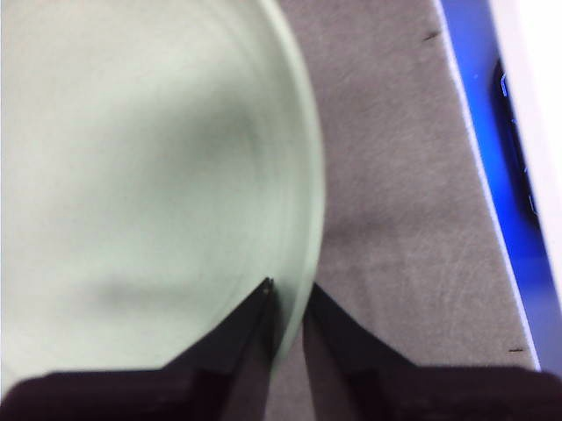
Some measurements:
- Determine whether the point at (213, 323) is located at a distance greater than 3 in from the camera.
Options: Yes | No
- Yes
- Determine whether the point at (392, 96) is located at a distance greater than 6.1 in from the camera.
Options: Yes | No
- Yes
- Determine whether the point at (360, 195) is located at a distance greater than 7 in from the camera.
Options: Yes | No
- Yes
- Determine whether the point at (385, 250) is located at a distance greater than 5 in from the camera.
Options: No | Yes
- Yes
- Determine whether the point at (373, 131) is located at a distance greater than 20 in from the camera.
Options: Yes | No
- No
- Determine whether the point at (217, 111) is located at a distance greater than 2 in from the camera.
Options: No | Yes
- Yes
